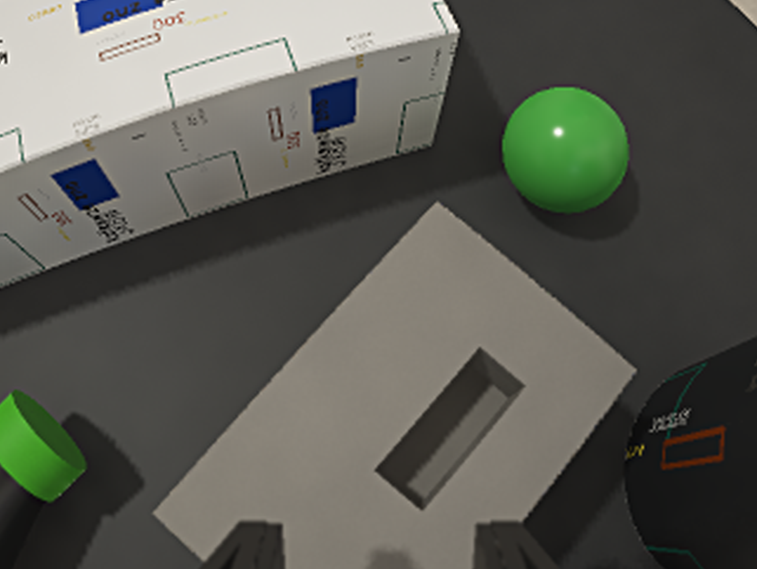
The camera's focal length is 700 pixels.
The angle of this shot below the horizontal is 72 deg.
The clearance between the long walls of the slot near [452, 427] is 1.3 centimeters.
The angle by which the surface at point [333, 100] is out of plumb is 0 deg.
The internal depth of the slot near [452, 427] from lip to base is 1.7 centimeters.
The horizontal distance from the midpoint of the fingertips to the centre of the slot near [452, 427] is 2.8 centimeters.
